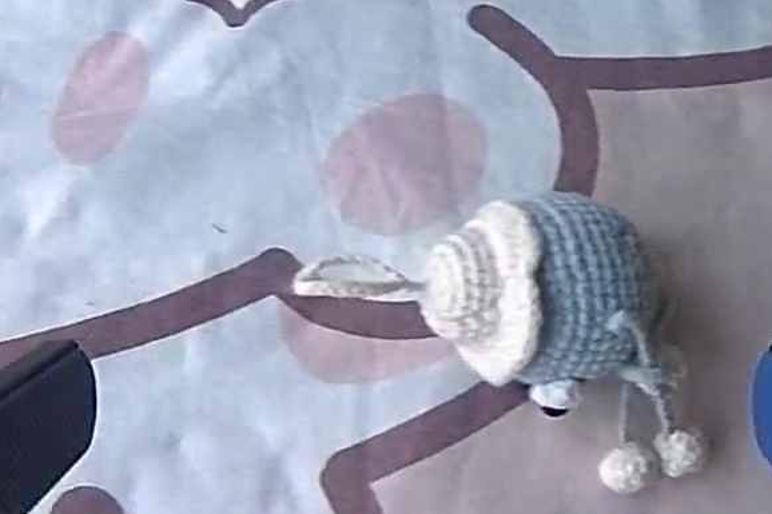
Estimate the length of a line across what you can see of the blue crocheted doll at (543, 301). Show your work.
Physical size: about 5.2 cm
Opposite edges: (492, 384), (603, 205)
Apparent size = sqrt((603 - 492)^2 + (384 - 205)^2) = 211 px
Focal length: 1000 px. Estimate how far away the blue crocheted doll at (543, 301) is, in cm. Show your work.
Depth = focal length * physical size / apparent size = 1000 * 5.2 / 211 = 24.6 cm
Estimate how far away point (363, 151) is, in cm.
29.4
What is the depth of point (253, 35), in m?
0.31
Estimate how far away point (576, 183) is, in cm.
29.8
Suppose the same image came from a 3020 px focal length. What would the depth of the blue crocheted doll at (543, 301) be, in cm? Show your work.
Depth = focal length * physical size / apparent size = 3020 * 5.2 / 211 = 74.4 cm
